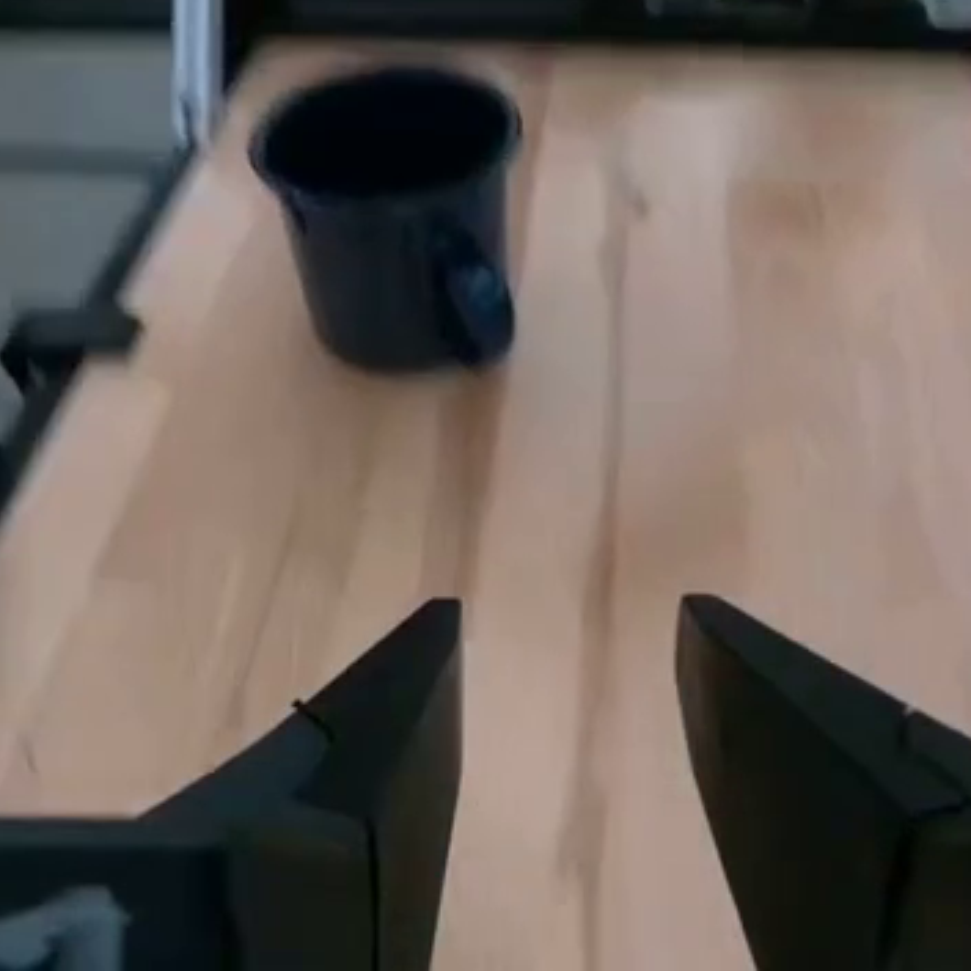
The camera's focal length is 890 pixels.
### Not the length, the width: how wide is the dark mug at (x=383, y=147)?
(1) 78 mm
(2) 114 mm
(1) 78 mm

